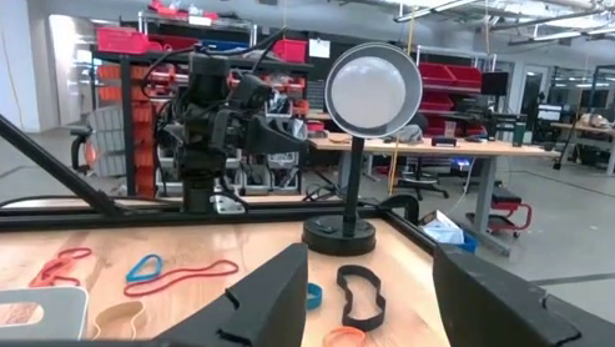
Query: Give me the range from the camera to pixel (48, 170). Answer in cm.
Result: Roughly 67 cm.
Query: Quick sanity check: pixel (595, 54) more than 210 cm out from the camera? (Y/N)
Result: Y.
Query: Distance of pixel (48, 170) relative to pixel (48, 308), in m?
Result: Roughly 0.39 m.
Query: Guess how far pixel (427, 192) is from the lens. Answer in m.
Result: Roughly 3.62 m.
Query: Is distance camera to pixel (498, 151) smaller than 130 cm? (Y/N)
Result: N.
